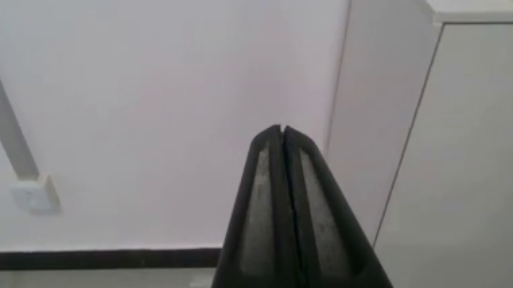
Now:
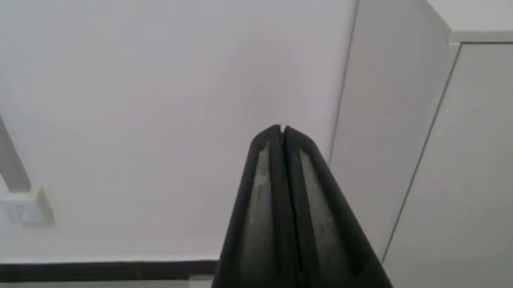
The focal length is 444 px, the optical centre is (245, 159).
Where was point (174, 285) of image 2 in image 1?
[178, 274]
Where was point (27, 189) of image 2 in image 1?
[35, 176]
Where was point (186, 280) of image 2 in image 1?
[189, 269]
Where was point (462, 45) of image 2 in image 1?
[444, 25]
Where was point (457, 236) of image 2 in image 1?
[445, 212]
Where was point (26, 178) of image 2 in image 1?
[34, 166]
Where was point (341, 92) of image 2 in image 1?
[337, 80]
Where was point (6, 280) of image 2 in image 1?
[14, 268]
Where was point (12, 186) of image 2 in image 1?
[21, 174]
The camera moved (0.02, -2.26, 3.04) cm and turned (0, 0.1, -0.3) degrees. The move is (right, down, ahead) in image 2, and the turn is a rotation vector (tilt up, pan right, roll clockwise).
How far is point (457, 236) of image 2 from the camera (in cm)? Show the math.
Match in image 1: (445, 212)
Lens distortion: small
Corrected for the turn = (445, 212) rotated by (0, -0.1, 0.3) degrees = (444, 213)
Shift in y = 213 - 236 = -23 px
Pixels from centre = 213 - 159 = 54 px
Depth = (focal length * move down - pixels from centre * move ahead) / shift = (444 * (-2.26) - 54 * 3.04) / (-23) = (-1003.44 - 164.16) / (-23) = -1167.6 / (-23) = 50.8 cm
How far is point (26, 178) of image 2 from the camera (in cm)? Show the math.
Match in image 1: (34, 166)
Lens distortion: small
Corrected for the turn = (34, 166) rotated by (0, -0.1, 0.3) degrees = (33, 165)
Shift in y = 165 - 178 = -13 px
Pixels from centre = 165 - 159 = 6 px
Depth = (focal length * move down - pixels from centre * move ahead) / shift = (444 * (-2.26) - 6 * 3.04) / (-13) = (-1003.44 - 18.24) / (-13) = -1021.68 / (-13) = 78.6 cm
